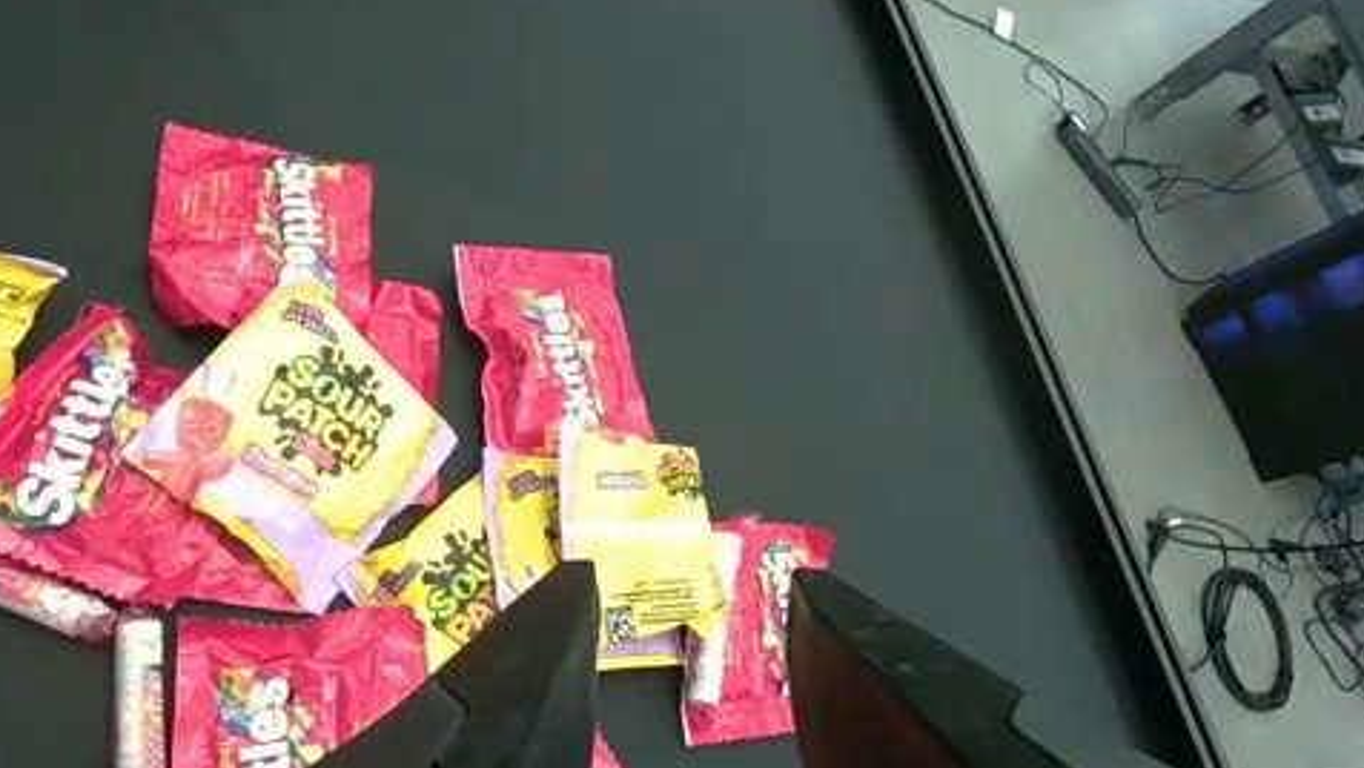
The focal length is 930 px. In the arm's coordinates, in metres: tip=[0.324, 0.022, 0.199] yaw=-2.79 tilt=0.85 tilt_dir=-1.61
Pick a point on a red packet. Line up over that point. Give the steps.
Red packet: at (540, 308)
Where the gripper would land: (379, 744)
Gap right in the image ≈ 0.043 m
Gap up in the image ≈ 0.162 m
Image right, in the arm's axes = (cos(yaw), sin(yaw)) = (cos(-2.79), sin(-2.79)) = (-0.939, -0.344)
Image up, in the arm's axes = (-sin(yaw), cos(yaw)) = (0.344, -0.939)
Move = gap right * image right + gap up * image up = 0.043 * (-0.939, -0.344) + 0.162 * (0.344, -0.939) = (0.015, -0.167) m
New position = tip + move = (0.324, 0.022) + (0.015, -0.167) = (0.339, -0.145) m
Distance to move = sqrt(0.015^2 + (-0.167)^2) = 0.168 m
Already lined up (within 0.02 m)? 0.168 >= 0.02, so no
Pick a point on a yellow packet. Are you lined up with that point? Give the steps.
Yellow packet: at (293, 439)
Where the gripper would land: (379, 744)
Gap right in the image ≈ -0.039 m
Gap up in the image ≈ 0.085 m
Image right, in the arm's axes = (cos(yaw), sin(yaw)) = (cos(-2.79), sin(-2.79)) = (-0.939, -0.344)
Image up, in the arm's axes = (-sin(yaw), cos(yaw)) = (0.344, -0.939)
Move = gap right * image right + gap up * image up = -0.039 * (-0.939, -0.344) + 0.085 * (0.344, -0.939) = (0.066, -0.066) m
New position = tip + move = (0.324, 0.022) + (0.066, -0.066) = (0.390, -0.044) m
Distance to move = sqrt(0.066^2 + (-0.066)^2) = 0.093 m
Lined up (within 0.02 m)? 0.093 >= 0.02, so no
